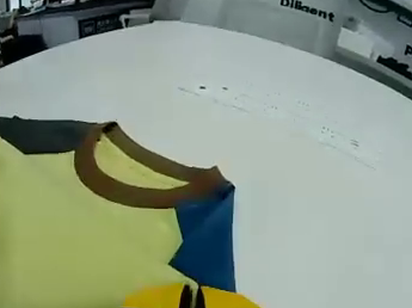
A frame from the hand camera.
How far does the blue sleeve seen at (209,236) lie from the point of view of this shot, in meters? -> approximately 0.155 meters
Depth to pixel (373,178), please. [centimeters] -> approximately 24.3 centimeters
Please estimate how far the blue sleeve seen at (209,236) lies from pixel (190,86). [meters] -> approximately 0.260 meters
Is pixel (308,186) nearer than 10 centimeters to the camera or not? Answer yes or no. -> no
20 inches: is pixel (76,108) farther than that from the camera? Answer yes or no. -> no
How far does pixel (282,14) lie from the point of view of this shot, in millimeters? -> approximately 894 millimeters
